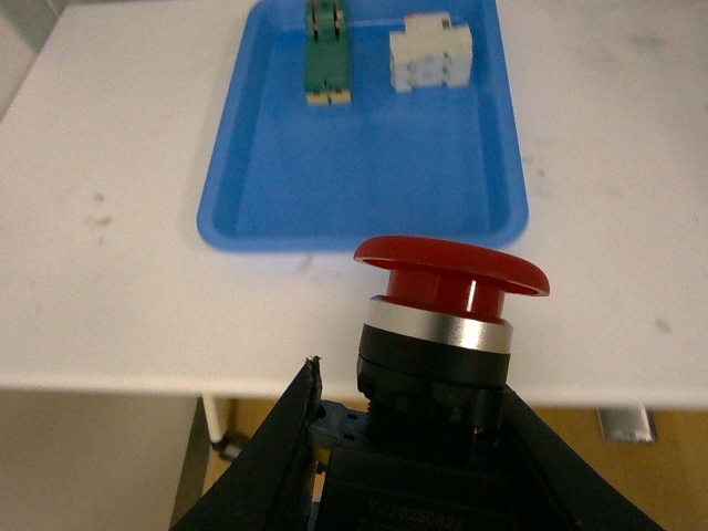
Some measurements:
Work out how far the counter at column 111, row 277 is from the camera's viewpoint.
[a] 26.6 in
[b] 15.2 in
b
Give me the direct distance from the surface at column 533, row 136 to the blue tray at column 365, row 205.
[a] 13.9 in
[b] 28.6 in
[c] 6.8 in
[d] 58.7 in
c
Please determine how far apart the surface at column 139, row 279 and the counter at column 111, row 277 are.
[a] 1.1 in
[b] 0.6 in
a
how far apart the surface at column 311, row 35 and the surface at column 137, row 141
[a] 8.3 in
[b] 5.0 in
a
